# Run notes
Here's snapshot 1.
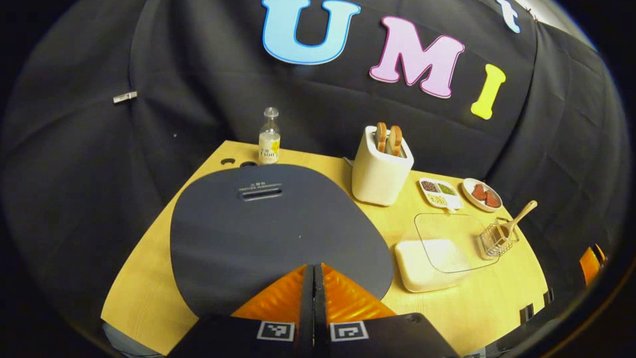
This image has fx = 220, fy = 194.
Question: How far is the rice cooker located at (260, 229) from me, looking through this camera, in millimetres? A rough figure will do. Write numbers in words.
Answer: One hundred ninety-seven millimetres.

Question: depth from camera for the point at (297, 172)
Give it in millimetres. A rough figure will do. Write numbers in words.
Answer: Two hundred seventy-nine millimetres.

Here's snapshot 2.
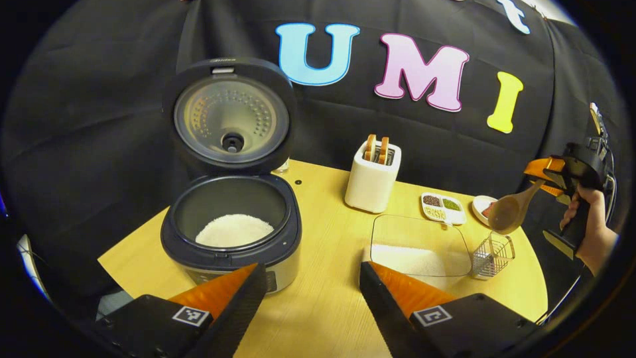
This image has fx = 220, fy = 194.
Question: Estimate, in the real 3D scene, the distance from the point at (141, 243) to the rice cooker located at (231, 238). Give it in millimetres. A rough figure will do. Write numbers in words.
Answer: Two hundred sixty millimetres.

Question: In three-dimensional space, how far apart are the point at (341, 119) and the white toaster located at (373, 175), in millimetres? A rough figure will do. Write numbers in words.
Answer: Three hundred sixty-eight millimetres.

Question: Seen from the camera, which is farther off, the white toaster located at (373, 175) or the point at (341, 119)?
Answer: The point at (341, 119).

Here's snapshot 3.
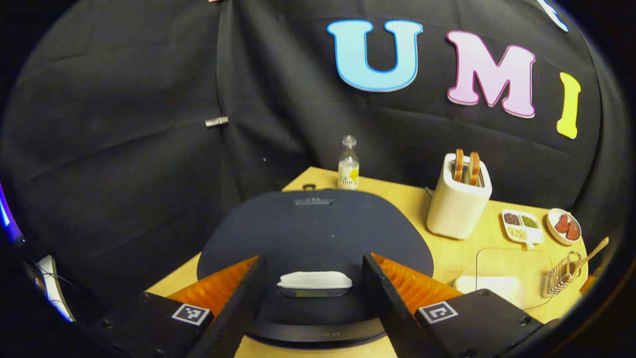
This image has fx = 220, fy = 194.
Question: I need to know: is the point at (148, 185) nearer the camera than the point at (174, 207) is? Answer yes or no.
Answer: Yes.

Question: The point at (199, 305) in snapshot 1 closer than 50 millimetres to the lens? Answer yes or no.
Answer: No.

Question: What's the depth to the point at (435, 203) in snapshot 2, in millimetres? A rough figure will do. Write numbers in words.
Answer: Six hundred twenty-one millimetres.

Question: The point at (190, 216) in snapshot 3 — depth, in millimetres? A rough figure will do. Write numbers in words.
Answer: Seven hundred eighty-five millimetres.

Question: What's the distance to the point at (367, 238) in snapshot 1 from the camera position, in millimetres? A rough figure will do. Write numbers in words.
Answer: Two hundred three millimetres.

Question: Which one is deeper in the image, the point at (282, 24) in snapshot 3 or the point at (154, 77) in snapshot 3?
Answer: The point at (282, 24) in snapshot 3.

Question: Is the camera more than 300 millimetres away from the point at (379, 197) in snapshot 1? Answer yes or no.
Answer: Yes.

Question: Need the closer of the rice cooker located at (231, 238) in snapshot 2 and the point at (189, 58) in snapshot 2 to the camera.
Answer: The rice cooker located at (231, 238) in snapshot 2.

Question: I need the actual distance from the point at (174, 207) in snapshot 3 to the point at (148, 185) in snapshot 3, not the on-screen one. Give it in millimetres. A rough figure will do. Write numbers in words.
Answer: One hundred sixty-two millimetres.

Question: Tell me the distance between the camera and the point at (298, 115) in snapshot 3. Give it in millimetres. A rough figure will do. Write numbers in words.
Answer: Seven hundred fifty-four millimetres.

